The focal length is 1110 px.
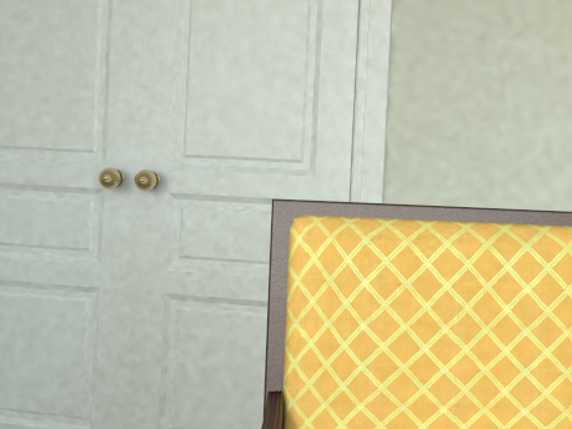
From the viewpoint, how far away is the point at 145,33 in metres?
3.56

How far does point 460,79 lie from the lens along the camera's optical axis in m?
3.30

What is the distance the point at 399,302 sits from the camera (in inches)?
73.2

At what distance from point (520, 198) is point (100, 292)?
4.53 ft

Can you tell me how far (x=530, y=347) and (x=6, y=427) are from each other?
2.36 metres

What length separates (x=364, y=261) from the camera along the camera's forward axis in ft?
6.11

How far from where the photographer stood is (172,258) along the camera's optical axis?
358 centimetres

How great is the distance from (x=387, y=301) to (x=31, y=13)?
7.30ft

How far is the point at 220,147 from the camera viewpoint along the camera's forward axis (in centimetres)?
352

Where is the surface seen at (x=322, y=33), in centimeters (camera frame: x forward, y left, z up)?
(341, -11, 56)

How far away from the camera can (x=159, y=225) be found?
3577mm

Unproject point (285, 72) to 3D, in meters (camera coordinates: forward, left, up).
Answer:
(3.45, 0.00, 0.44)

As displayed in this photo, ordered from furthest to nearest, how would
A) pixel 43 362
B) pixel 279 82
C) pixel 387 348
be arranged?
1. pixel 43 362
2. pixel 279 82
3. pixel 387 348

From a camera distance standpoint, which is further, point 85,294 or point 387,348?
point 85,294

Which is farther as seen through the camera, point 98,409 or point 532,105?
point 98,409

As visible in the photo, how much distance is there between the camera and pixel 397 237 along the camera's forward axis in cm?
188

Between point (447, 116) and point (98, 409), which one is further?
point (98, 409)

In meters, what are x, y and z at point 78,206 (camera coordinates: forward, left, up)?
(3.65, 0.68, 0.03)

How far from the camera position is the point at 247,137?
3.49m

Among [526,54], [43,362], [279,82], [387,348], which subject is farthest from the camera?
[43,362]

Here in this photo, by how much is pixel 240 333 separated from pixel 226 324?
53 millimetres

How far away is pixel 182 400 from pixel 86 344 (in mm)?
375

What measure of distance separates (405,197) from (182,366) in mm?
904
